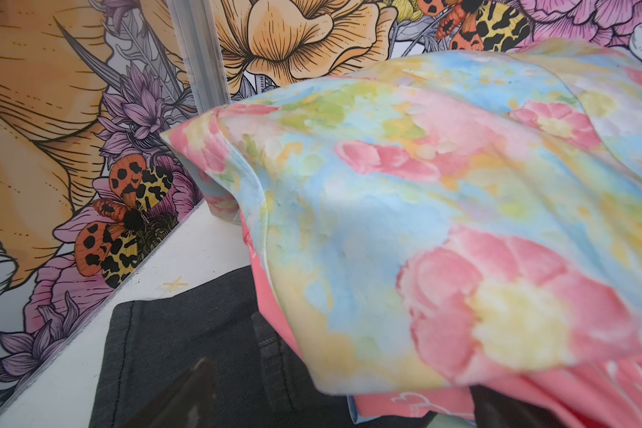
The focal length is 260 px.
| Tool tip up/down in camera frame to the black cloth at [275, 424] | Down. |
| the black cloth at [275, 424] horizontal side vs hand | Left. |
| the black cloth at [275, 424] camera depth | 6.8 in. |
